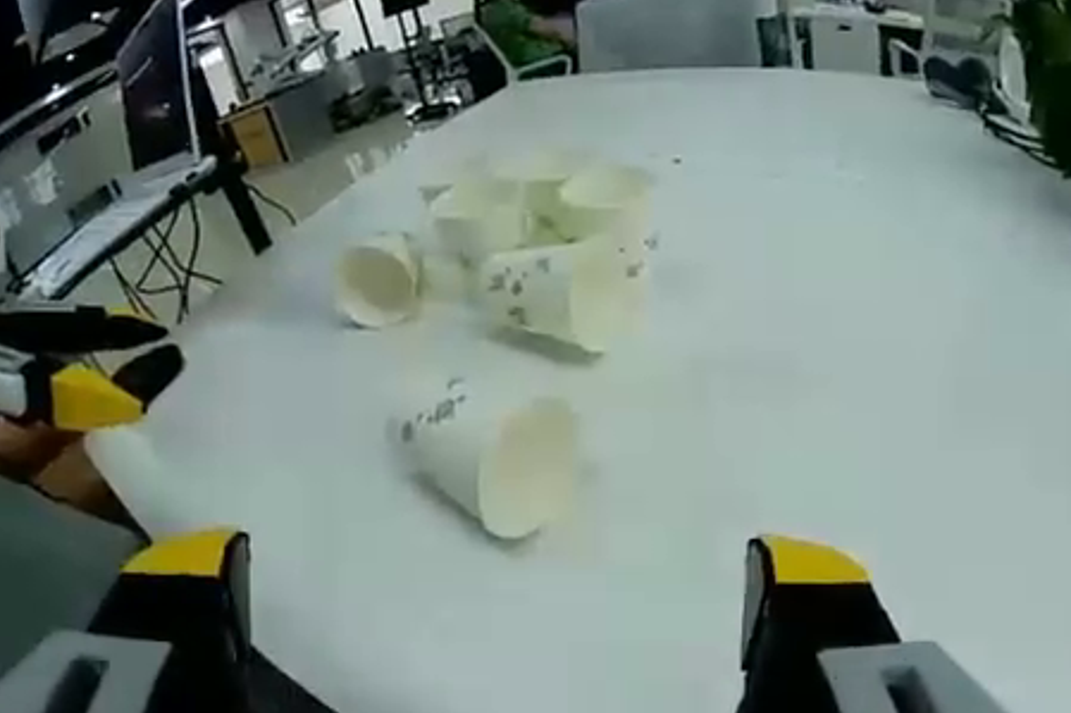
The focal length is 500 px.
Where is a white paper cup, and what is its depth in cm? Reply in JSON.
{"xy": [573, 294], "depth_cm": 29.4}
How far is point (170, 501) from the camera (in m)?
0.298
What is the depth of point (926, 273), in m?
0.292
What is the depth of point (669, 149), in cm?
59.6
